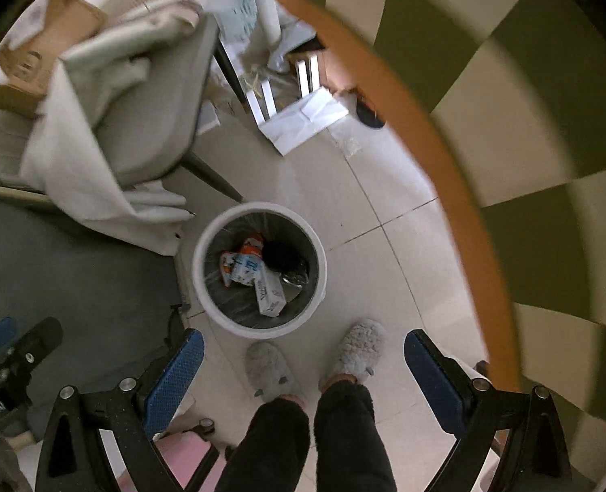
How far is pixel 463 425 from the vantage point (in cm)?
4.8

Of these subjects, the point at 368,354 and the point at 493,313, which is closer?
the point at 493,313

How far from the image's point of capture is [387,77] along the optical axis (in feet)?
0.512

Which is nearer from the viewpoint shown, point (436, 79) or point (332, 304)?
point (436, 79)

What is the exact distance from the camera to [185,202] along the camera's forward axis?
26.24 inches

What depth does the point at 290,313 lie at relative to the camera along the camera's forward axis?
18.65 inches

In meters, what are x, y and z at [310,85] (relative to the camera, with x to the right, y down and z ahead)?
(0.024, -0.513, 0.680)

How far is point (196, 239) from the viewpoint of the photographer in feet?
2.365

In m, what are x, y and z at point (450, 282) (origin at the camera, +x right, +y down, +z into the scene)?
(0.456, 0.106, 0.672)

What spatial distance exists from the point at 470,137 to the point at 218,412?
3.053 feet

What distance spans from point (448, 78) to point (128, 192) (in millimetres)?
546

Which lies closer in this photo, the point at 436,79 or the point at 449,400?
the point at 449,400

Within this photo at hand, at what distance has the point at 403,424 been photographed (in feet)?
2.103

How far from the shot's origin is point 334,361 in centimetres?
65.0

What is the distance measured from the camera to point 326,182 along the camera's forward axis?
2.336 ft

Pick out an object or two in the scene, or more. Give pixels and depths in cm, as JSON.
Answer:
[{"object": "trash bin", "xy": [260, 271], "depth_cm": 56.1}, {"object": "orange-red wrapper", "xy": [251, 243], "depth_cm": 59.3}]

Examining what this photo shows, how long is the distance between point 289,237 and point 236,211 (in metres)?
0.127

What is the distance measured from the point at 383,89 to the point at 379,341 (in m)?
0.649
